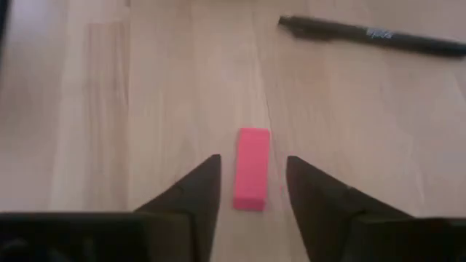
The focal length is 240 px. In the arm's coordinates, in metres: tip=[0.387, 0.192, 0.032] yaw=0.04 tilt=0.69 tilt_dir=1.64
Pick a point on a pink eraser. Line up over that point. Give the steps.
Pink eraser: at (252, 178)
Where the gripper would land: (250, 179)
Error right in the picture ≈ 0.001 m
Error up in the picture ≈ 0.000 m
Picture right, in the arm's axes = (cos(yaw), sin(yaw)) = (cos(0.04), sin(0.04)) = (0.999, 0.040)
Picture up, in the arm's axes = (-sin(yaw), cos(yaw)) = (-0.040, 0.999)
Move = error right * picture right + error up * picture up = 0.001 * (0.999, 0.040) + 0.000 * (-0.040, 0.999) = (0.001, 0.000) m
New position = tip + move = (0.387, 0.192) + (0.001, 0.000) = (0.388, 0.192) m
Length of the move = sqrt(0.001^2 + 0.000^2) = 0.001 m
Lined up already (within 0.02 m)? 0.001 < 0.02, so yes
